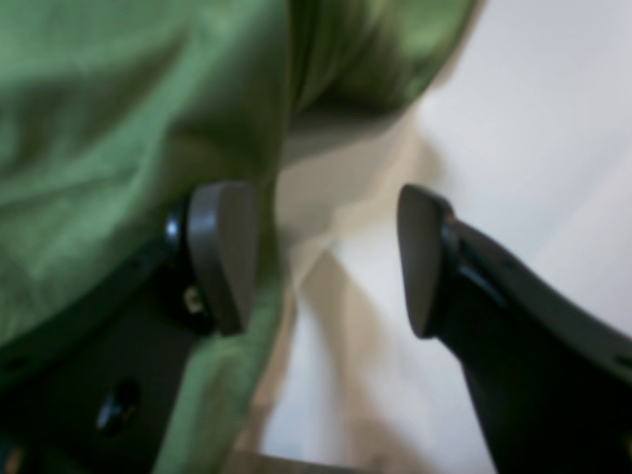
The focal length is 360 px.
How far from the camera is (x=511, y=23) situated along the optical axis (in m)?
0.140

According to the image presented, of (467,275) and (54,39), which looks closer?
(467,275)

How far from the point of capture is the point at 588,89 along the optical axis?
0.144 meters

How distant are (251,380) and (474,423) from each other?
0.106 meters

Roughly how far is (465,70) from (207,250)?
12.5 centimetres

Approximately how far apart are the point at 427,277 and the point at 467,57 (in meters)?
0.103

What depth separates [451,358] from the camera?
16.2 cm

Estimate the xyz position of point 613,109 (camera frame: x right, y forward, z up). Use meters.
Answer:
(0.124, 0.145, 0.053)

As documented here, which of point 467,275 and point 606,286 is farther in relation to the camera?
point 606,286

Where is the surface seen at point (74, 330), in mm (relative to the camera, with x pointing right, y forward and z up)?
(-41, 61, -16)

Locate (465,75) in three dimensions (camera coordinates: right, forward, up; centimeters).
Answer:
(6.0, 14.3, 6.5)

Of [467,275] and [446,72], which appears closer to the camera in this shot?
[467,275]

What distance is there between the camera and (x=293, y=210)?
150 millimetres

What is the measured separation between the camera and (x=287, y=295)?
157 millimetres

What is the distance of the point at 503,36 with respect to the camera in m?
0.141

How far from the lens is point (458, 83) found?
144 mm

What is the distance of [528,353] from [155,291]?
74 millimetres

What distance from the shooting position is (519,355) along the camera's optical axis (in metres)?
0.065

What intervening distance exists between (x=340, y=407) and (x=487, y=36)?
0.169 m

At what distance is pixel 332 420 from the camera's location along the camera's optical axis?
0.165m

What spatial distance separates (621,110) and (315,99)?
128 mm
